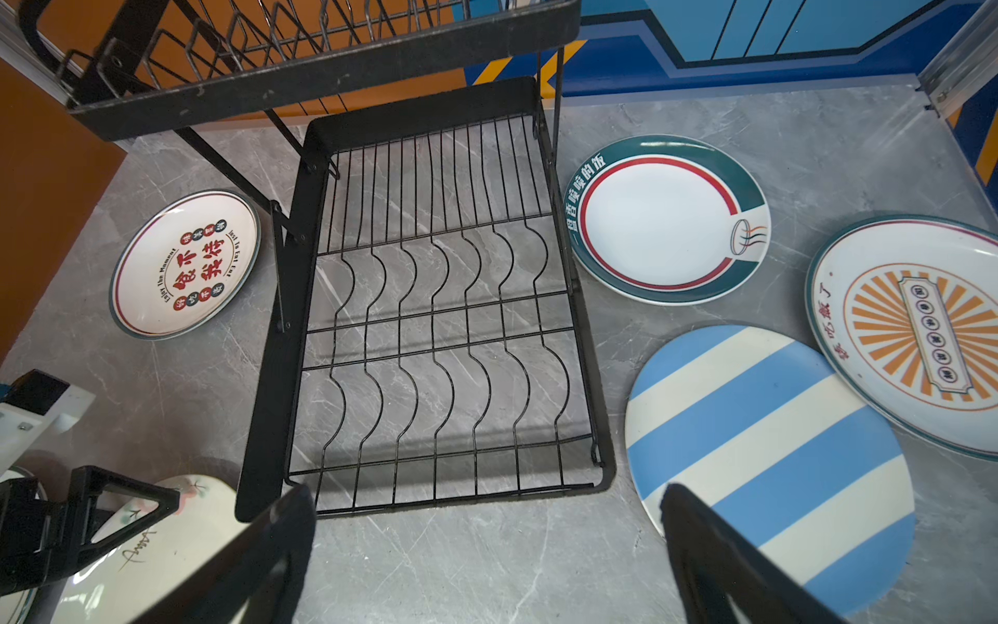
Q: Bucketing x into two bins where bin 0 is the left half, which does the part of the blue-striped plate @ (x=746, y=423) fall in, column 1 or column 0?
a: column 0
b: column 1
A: b: column 1
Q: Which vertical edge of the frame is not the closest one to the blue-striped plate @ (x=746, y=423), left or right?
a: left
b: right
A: a: left
